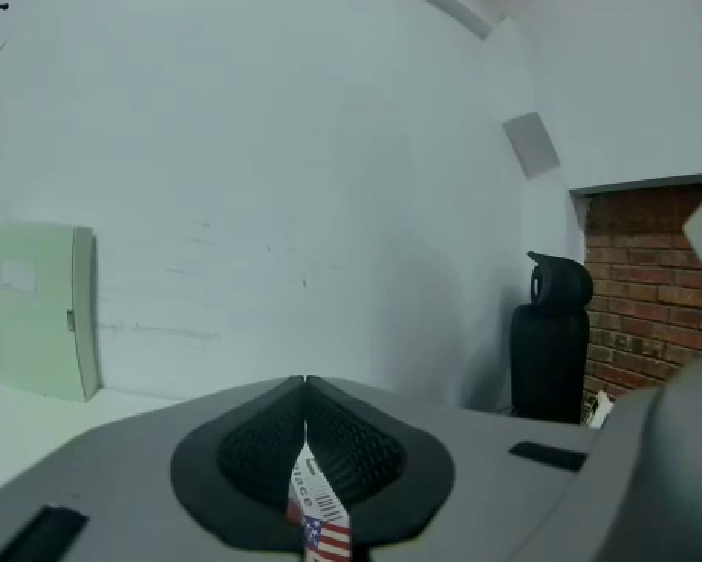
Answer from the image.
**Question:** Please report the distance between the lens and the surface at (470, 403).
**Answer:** Approx. 74.9cm

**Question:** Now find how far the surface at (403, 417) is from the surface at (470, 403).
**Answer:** Approx. 86.9cm

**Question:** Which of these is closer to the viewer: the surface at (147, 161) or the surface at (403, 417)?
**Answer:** The surface at (403, 417)

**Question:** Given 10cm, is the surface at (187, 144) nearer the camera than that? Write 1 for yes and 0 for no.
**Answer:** 0

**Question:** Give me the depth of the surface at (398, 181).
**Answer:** Approx. 52.2cm

